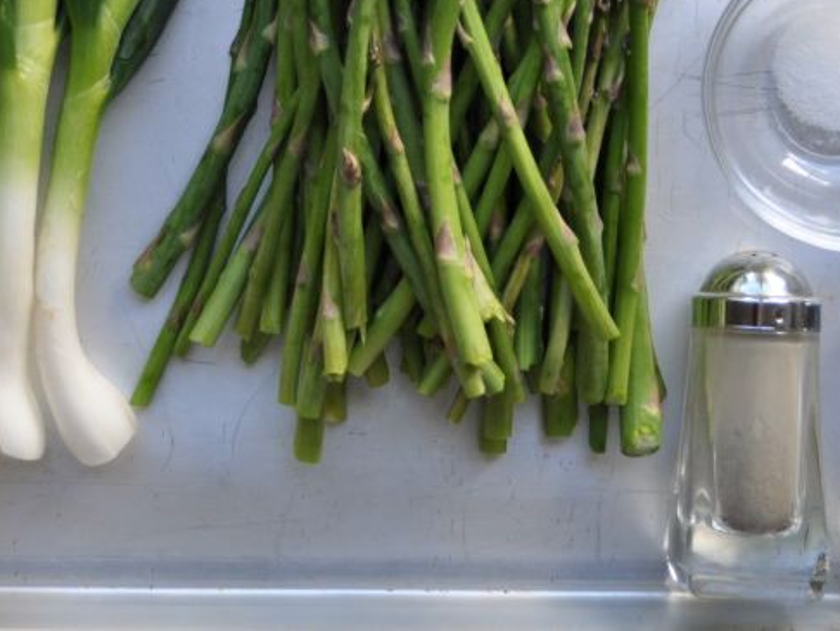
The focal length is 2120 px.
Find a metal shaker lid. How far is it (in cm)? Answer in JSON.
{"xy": [757, 298], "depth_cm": 62.1}
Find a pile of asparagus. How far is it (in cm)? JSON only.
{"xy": [443, 50], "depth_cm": 60.3}
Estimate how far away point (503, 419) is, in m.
0.634
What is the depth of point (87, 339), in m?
0.649
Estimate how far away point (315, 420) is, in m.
0.638
